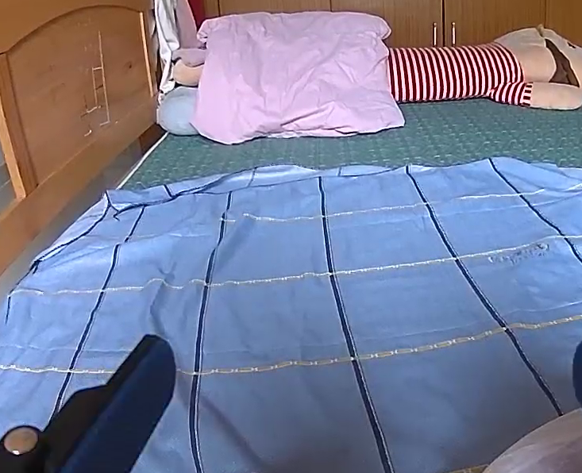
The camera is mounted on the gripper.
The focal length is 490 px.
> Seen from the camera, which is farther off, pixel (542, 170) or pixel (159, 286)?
pixel (542, 170)
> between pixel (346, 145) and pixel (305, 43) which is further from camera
pixel (305, 43)
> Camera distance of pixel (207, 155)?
around 1.088 m
